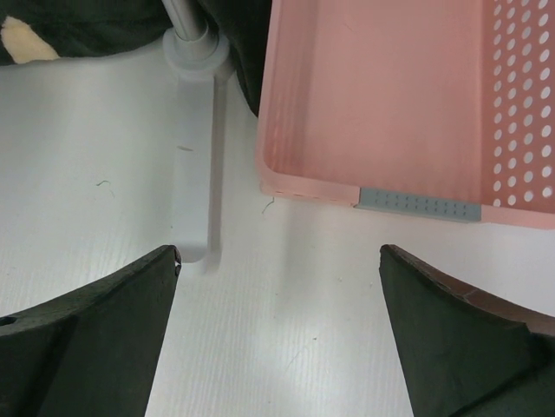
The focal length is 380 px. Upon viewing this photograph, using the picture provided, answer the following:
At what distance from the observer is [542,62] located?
273 millimetres

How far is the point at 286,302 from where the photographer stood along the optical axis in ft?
0.973

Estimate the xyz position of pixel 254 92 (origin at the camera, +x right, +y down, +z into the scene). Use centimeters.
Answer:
(-1.8, -9.0, 29.1)

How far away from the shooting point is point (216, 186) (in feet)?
0.998

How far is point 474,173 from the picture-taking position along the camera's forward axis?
0.324m

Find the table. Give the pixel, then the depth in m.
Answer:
(277, 252), 0.303 m

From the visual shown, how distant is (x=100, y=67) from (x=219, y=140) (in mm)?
120

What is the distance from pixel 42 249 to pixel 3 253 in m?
0.030

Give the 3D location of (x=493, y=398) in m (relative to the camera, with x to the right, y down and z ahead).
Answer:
(0.041, 0.036, 0.070)

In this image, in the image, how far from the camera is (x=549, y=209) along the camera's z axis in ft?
0.815

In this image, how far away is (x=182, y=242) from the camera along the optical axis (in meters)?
0.281

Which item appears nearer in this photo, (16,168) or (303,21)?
(16,168)

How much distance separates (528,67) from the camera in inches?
11.30

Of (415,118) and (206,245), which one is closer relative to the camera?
(206,245)

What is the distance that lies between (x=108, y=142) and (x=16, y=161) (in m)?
0.073

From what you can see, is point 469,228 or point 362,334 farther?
point 469,228

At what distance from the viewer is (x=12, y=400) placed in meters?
0.061

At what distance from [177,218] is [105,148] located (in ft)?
0.293
